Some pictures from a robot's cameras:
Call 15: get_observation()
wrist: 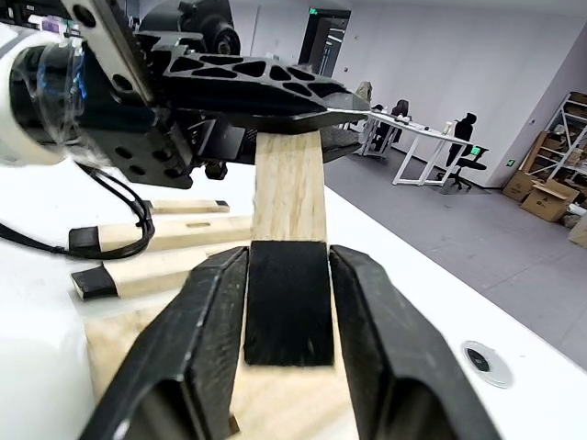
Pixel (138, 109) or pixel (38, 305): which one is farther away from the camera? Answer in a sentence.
For pixel (138, 109) versus pixel (38, 305), the deeper object is pixel (38, 305).
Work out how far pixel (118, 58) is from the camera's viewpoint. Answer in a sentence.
Looking through the camera, pixel (118, 58) is about 10.1 cm away.
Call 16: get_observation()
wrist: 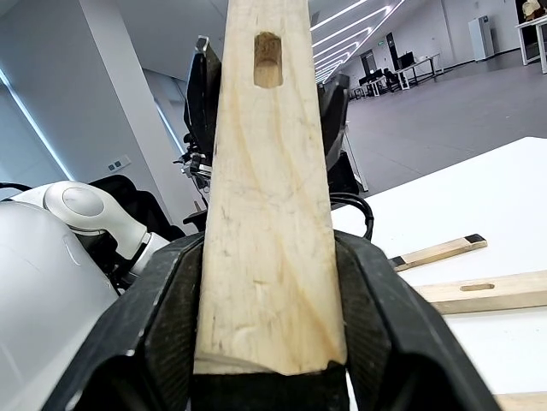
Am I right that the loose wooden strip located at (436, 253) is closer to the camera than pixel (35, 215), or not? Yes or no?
no
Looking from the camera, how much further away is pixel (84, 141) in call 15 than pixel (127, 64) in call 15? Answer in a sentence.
Relative to pixel (127, 64) in call 15, pixel (84, 141) in call 15 is further back by 3.3 cm.
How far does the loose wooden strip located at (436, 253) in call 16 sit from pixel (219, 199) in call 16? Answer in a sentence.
Taking depth into account, pixel (219, 199) in call 16 and the loose wooden strip located at (436, 253) in call 16 are 41.1 cm apart.
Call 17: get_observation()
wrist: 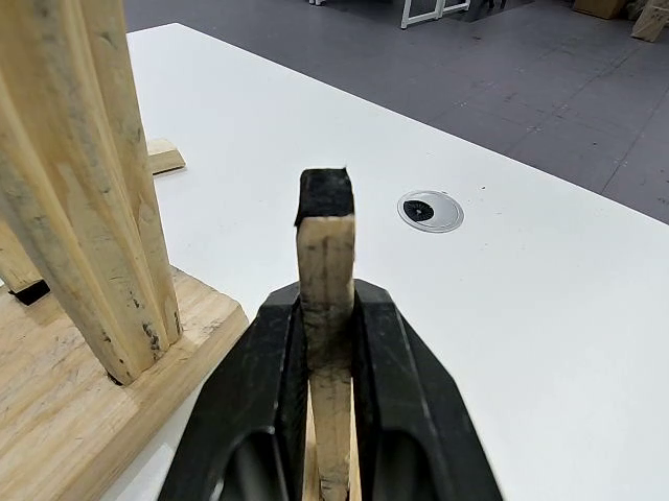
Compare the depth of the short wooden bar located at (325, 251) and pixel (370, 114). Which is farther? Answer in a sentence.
In this photo, of the short wooden bar located at (325, 251) and pixel (370, 114), the more distant one is pixel (370, 114).
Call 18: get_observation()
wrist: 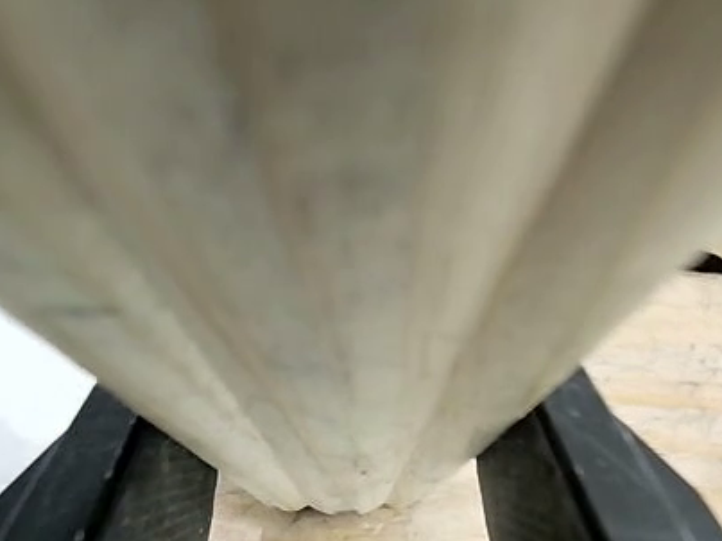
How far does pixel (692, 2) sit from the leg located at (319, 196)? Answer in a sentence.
Measured point to point, the leg located at (319, 196) and pixel (692, 2) are 3.1 cm apart.
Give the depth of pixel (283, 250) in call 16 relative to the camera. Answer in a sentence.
Pixel (283, 250) in call 16 sits 7.5 cm from the camera.
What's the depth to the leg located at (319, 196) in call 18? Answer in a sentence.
The scene depth at the leg located at (319, 196) in call 18 is 4.6 cm.
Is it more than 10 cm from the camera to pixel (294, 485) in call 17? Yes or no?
no
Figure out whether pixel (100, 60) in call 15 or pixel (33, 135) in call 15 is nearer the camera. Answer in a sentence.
Between pixel (33, 135) in call 15 and pixel (100, 60) in call 15, the one more in the foreground is pixel (100, 60) in call 15.
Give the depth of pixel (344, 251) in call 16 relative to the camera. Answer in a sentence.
The estimated depth of pixel (344, 251) in call 16 from the camera is 7.3 cm.
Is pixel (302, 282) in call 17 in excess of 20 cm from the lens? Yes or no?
no
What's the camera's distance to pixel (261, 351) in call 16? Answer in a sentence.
From the lens, pixel (261, 351) in call 16 is about 6.6 cm away.
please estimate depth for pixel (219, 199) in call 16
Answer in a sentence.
Pixel (219, 199) in call 16 sits 8.2 cm from the camera.
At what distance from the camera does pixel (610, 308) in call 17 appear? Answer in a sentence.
Measured from the camera, pixel (610, 308) in call 17 is 23.2 cm away.
